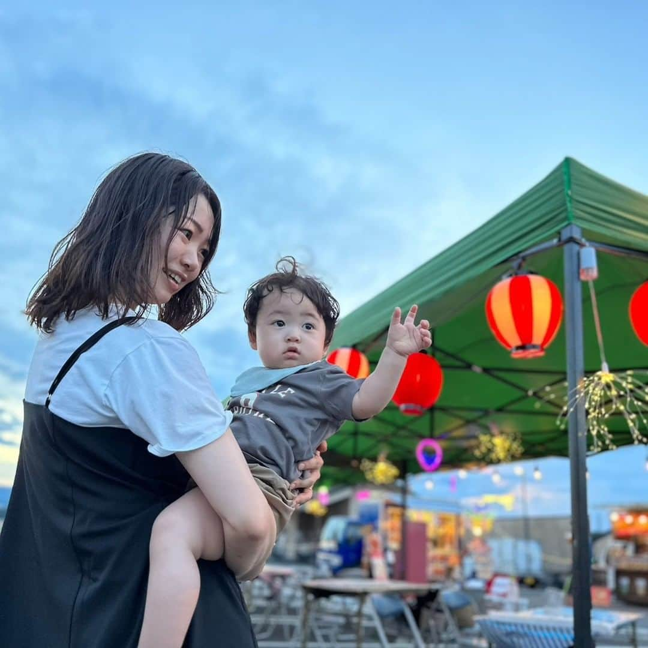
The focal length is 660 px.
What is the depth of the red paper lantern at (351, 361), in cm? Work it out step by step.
Edge pixels: (331, 351), (368, 375)
Real size ≈ 31.1 cm
Apparent size = √((368 − 331)² + (375 − 351)²) = 44 px
Depth = focal length × real size / apparent size = 660 × 31.1 / 44 = 466.5 cm
